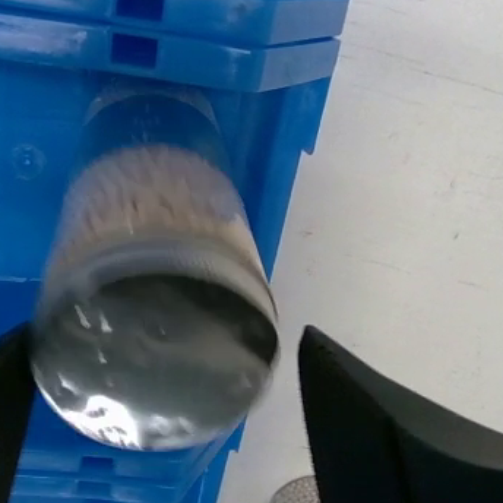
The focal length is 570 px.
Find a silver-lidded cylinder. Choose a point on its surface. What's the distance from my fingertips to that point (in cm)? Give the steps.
Where the fingertips would meet: at (167, 337), depth ≈ 14.9 cm
Silver-lidded cylinder: at (145, 244), depth ≈ 11.1 cm
Forward = object depth - fingertip depth = 11.1 - 14.9 = -3.8 cm
Right of the fingertips ≈ -0.3 cm
Down from the fingertips ≈ -2.2 cm
Distance = √(forward² + right² + down²) = √((-3.8)² + (-0.3)² + (-2.2)²) = 4.4 cm
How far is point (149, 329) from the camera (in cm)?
11.2
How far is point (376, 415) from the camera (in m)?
0.087
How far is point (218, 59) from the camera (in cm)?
14.0
